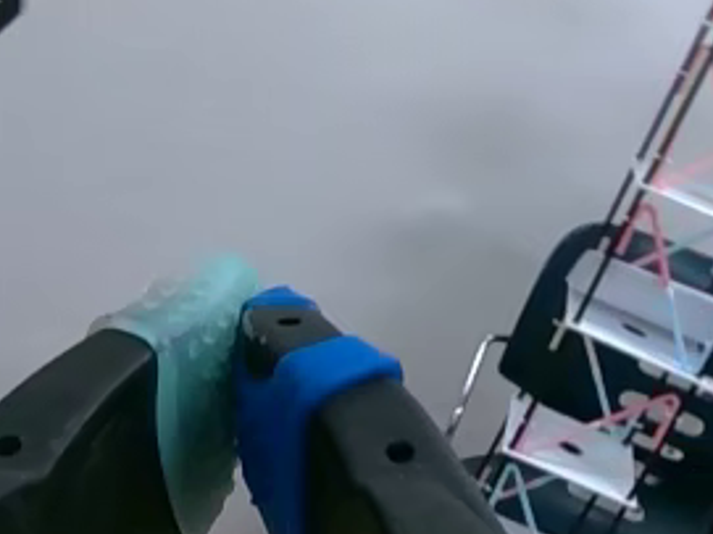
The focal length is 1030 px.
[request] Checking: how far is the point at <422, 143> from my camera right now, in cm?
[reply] 132.8 cm
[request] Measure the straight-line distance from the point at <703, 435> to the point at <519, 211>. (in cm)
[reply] 38.1 cm
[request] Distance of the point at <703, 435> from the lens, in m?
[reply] 1.324 m
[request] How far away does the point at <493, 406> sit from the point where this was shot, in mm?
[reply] 1518 mm
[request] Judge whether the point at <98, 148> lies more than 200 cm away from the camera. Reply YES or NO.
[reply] NO
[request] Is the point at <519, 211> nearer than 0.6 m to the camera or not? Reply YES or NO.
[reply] NO
